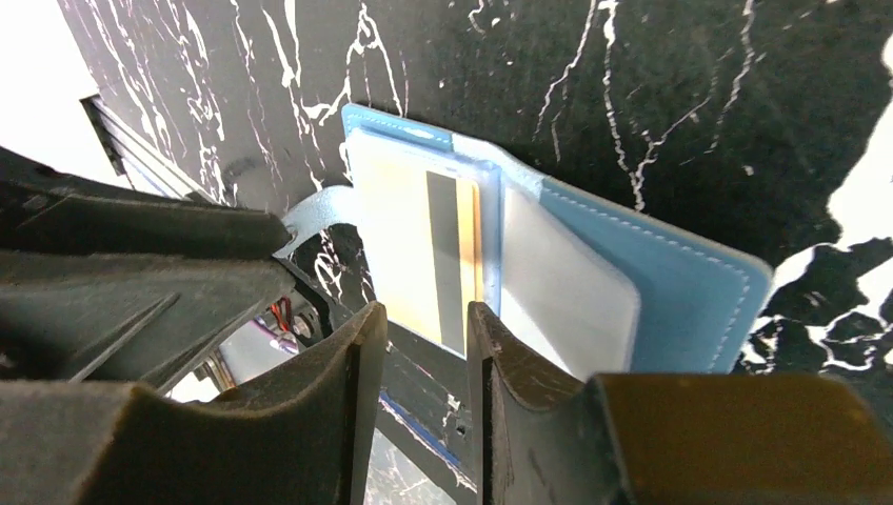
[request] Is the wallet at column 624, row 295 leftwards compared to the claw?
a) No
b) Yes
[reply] a
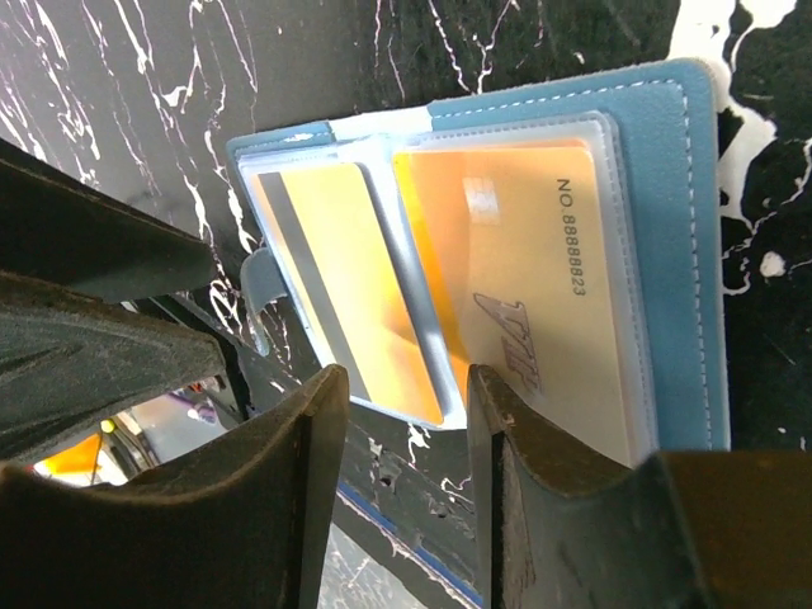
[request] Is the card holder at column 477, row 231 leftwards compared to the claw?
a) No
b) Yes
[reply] a
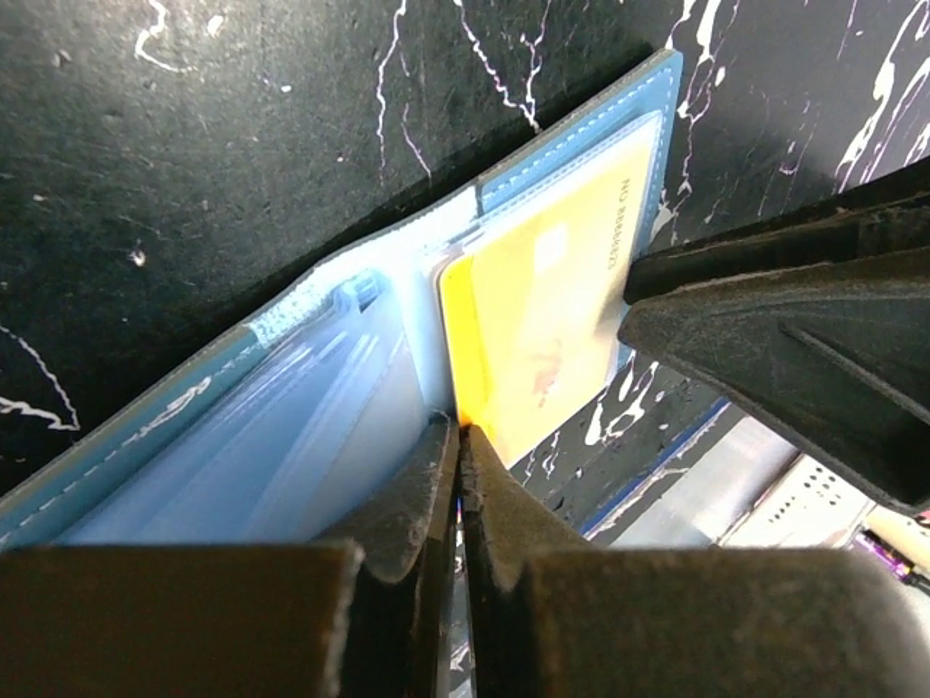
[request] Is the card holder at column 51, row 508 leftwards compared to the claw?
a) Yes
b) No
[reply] a
